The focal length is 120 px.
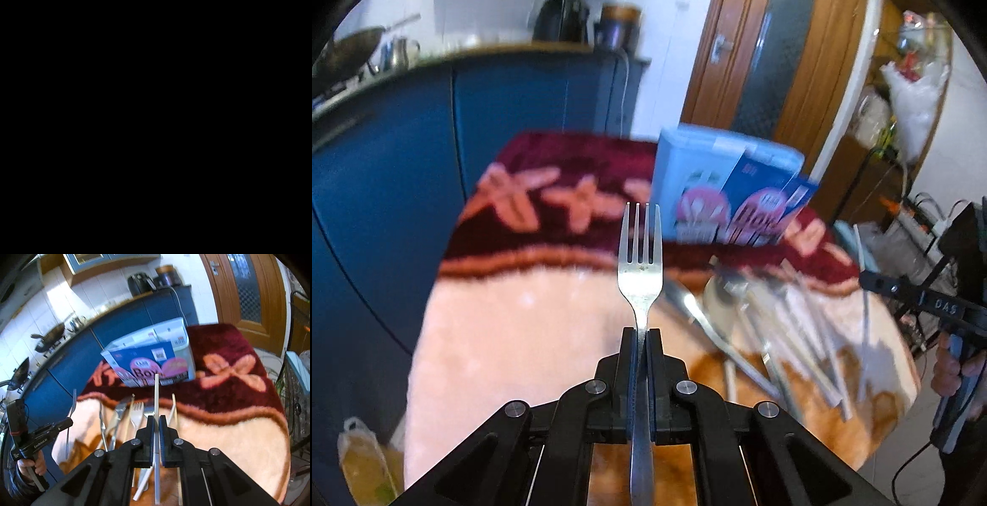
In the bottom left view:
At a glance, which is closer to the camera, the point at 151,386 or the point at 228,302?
the point at 151,386

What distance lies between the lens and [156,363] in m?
0.205

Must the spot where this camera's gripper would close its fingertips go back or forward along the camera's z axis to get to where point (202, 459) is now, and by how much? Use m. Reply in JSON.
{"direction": "back", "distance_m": 0.069}

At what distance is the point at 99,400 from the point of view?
0.302 m

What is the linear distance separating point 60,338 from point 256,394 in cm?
112.5

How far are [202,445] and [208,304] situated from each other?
1.514 m

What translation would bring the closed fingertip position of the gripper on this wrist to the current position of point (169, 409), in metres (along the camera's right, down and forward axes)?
(0.024, 0.000, 0.081)

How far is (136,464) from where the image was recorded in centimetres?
6.1

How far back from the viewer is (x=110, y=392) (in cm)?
31.0

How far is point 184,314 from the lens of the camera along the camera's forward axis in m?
1.116

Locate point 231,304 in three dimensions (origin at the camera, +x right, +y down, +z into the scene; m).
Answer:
(0.827, -0.909, 0.834)

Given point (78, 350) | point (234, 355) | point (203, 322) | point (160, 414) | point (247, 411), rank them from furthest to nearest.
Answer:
point (203, 322) > point (78, 350) > point (234, 355) > point (160, 414) > point (247, 411)

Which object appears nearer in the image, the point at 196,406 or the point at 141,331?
the point at 196,406

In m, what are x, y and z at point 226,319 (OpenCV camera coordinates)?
(0.824, -0.807, 1.032)

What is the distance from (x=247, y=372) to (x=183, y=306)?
122.1 cm

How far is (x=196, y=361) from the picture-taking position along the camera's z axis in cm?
27.7

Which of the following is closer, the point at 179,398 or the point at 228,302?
the point at 179,398

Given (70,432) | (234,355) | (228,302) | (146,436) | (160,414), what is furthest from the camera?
(228,302)

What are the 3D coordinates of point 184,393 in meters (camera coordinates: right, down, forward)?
(0.056, 0.010, 0.220)

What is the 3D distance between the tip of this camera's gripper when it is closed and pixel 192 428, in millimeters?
74

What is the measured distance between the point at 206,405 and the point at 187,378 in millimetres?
77

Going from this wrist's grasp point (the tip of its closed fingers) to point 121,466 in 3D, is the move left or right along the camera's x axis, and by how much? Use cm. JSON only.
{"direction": "left", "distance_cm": 1.9}

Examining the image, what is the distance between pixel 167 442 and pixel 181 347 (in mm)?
164

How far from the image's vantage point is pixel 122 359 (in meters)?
0.214

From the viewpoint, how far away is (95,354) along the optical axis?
2.280 feet

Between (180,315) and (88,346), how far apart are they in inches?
38.10

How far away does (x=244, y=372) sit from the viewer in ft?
0.705
